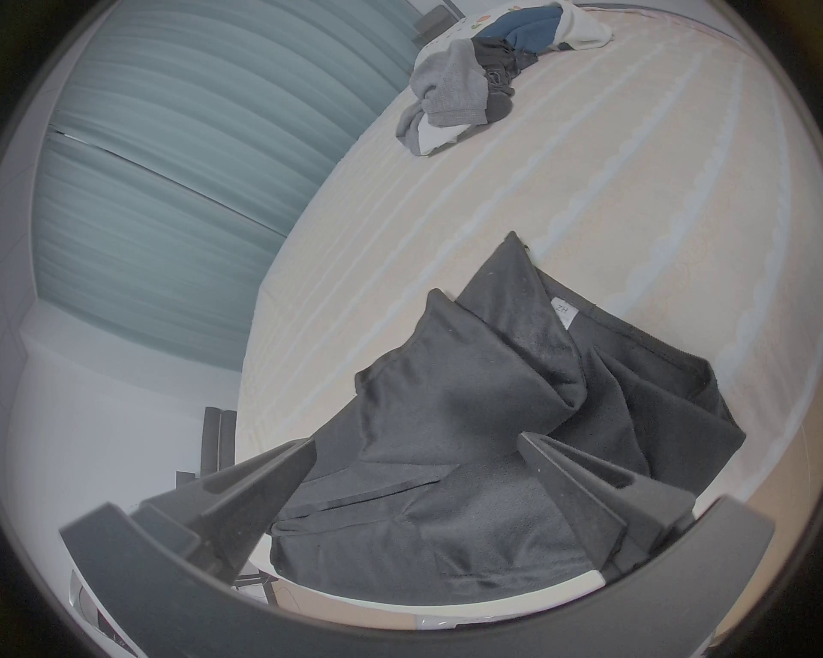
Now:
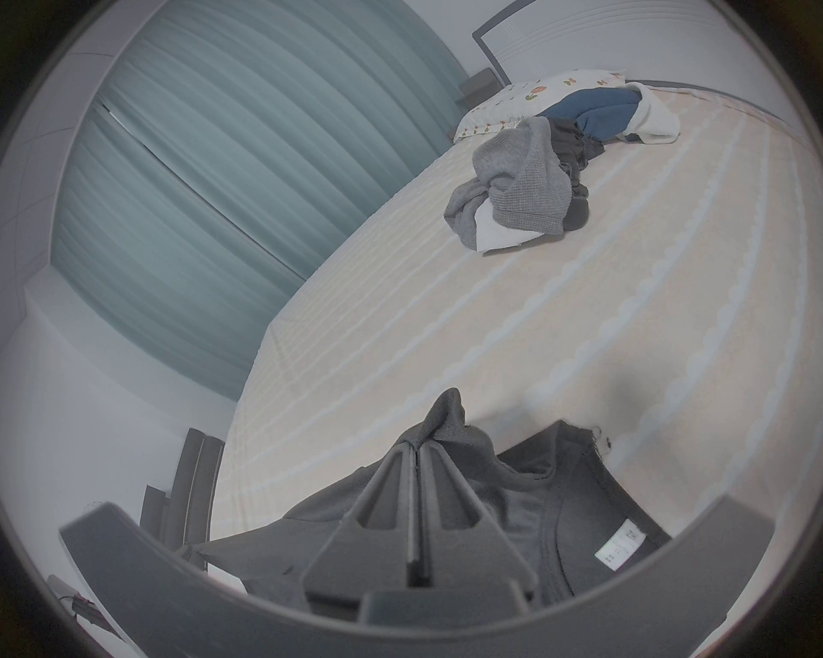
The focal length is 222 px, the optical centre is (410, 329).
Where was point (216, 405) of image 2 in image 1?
[226, 380]
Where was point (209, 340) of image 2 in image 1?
[208, 318]
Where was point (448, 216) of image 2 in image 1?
[399, 136]
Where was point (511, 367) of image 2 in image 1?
[445, 220]
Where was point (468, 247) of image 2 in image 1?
[416, 155]
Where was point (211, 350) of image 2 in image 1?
[211, 327]
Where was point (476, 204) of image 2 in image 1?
[418, 119]
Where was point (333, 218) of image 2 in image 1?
[305, 172]
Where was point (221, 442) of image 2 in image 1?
[239, 414]
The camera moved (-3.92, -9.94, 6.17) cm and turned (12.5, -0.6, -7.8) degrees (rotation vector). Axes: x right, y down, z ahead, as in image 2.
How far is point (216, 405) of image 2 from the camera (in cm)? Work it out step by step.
Same point in image 1: (226, 380)
Lens distortion: too large to triangulate
Depth ≈ 185.0 cm
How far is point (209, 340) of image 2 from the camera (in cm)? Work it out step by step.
Same point in image 1: (208, 318)
Lens distortion: too large to triangulate
Depth ≈ 147.4 cm
